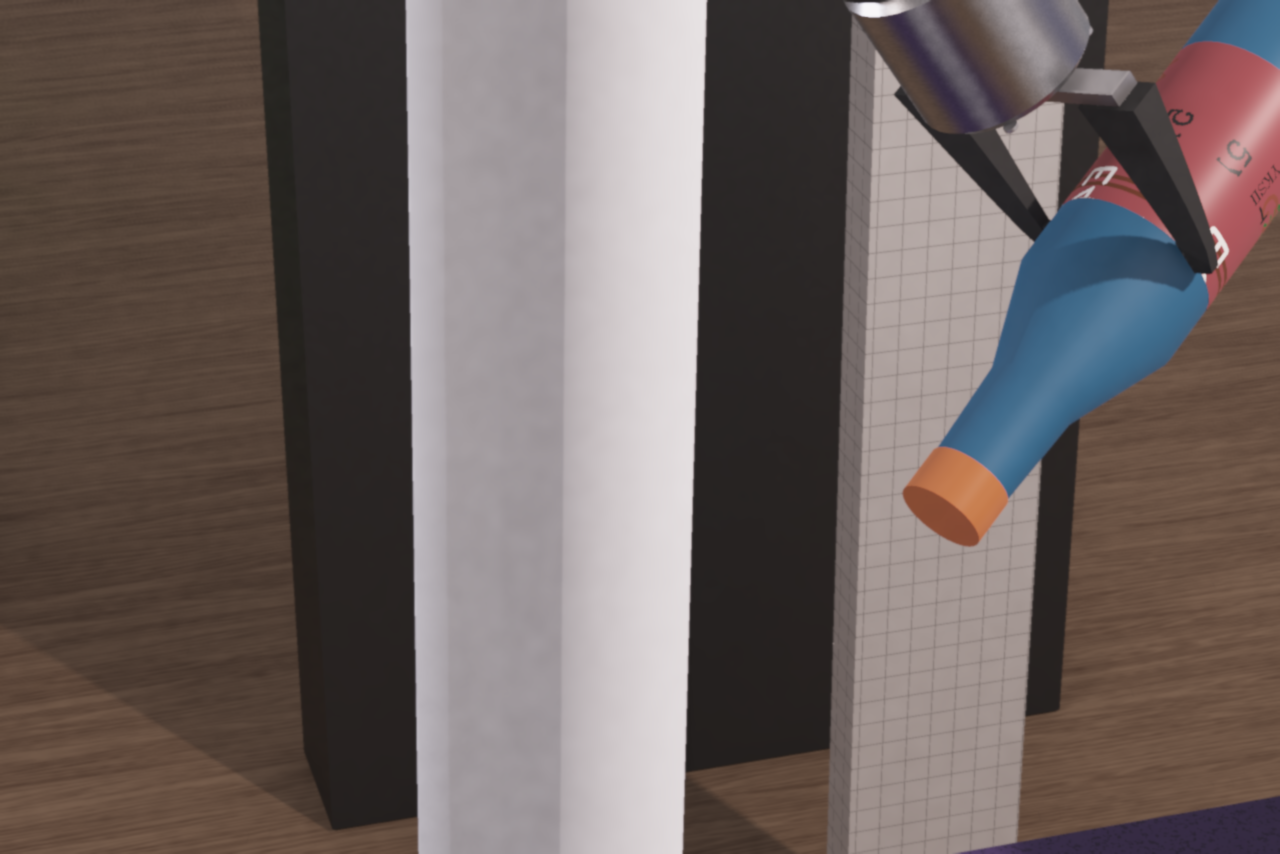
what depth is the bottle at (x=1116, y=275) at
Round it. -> I'd estimate 1.0m.
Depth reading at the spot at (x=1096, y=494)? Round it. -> Its depth is about 3.2m.
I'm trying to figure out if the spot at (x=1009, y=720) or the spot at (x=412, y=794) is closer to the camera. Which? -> I'd say the spot at (x=1009, y=720).
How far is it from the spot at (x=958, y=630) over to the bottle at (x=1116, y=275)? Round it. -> Around 1.3m, point to point.
